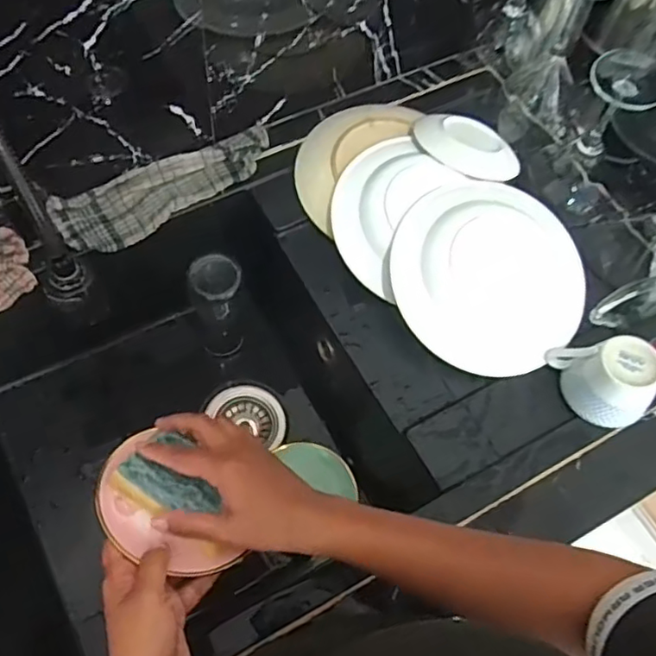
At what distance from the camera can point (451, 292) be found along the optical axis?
0.667m

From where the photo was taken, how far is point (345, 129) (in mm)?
776

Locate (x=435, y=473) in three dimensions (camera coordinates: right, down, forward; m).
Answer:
(0.108, 0.150, 0.618)

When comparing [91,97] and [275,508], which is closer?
[275,508]

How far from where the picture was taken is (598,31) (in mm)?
911

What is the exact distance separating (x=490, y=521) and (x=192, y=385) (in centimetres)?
48.1

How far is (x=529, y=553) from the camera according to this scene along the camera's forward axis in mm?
426

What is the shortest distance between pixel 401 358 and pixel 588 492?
0.230 metres

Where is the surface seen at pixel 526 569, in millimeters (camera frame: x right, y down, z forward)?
(133, 164, 412)

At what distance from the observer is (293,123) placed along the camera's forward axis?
801 millimetres

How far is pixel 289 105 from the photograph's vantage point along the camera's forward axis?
2.551ft

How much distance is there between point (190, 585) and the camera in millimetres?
443

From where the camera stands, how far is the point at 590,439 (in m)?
0.651

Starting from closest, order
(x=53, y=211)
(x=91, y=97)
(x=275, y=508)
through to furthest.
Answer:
(x=275, y=508) < (x=91, y=97) < (x=53, y=211)

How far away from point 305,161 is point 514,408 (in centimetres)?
38.5

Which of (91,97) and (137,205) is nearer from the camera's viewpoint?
(91,97)

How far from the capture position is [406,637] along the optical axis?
12.12 inches

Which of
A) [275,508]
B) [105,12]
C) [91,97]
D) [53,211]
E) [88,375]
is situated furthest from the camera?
[88,375]

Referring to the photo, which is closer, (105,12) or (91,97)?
(105,12)

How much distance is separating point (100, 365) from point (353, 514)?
1.762 feet

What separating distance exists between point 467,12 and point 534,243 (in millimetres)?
352

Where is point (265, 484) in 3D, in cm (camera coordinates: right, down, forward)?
(-4.8, 11.8, 44.2)

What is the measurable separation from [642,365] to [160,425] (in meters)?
0.466
